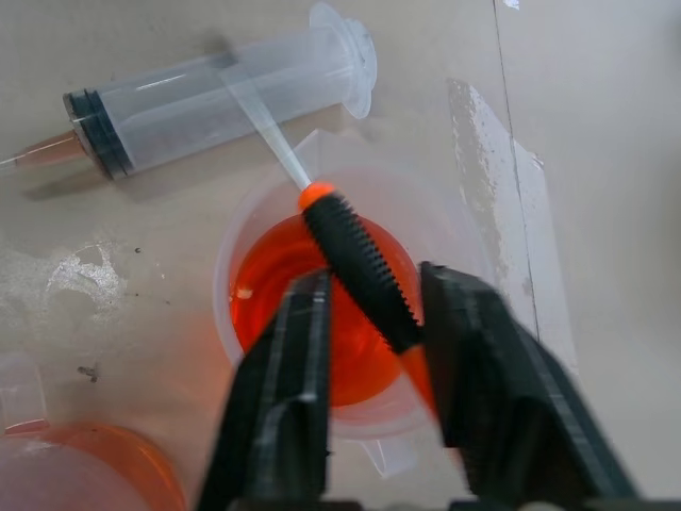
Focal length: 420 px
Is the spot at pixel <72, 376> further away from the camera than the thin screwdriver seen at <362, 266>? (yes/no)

Yes

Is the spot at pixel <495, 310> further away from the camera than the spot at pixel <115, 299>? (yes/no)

No

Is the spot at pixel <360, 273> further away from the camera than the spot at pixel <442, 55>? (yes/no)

No

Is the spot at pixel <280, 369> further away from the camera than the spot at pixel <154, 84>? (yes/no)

No

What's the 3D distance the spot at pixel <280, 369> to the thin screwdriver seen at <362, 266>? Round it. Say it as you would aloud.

Four centimetres

